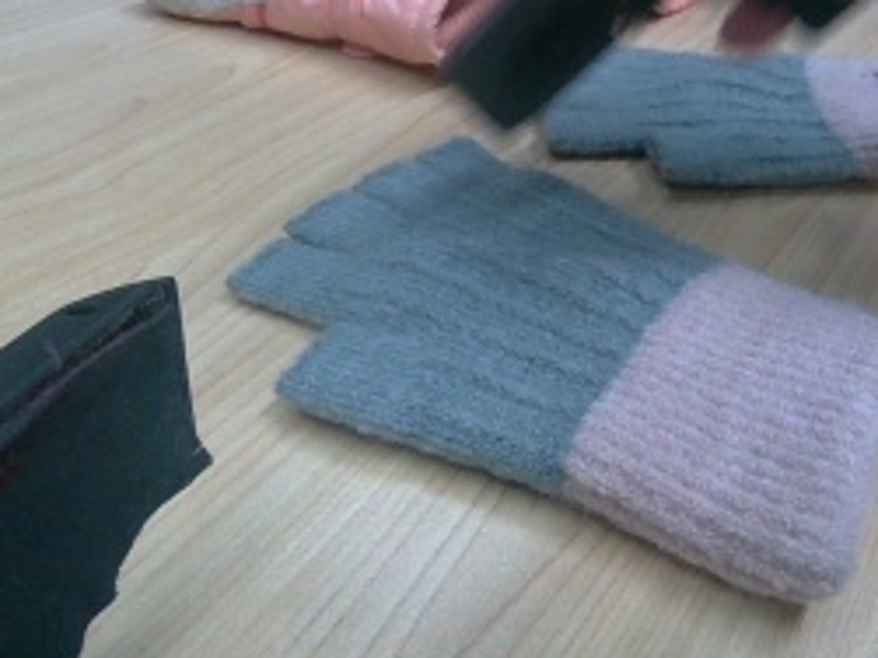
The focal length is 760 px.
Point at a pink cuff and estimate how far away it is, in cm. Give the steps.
Location: (750, 421)
Edges: (617, 382), (874, 475)
Size in pixels = sqrt((874 - 617)**2 + (475 - 382)**2) = 273 px
True size ~ 5.0 cm
Depth = focal length * true size / size in pixels = 760 * 5.0 / 273 = 13.9 cm
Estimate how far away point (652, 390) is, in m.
0.155
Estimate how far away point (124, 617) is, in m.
0.132
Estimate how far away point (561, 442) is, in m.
0.148
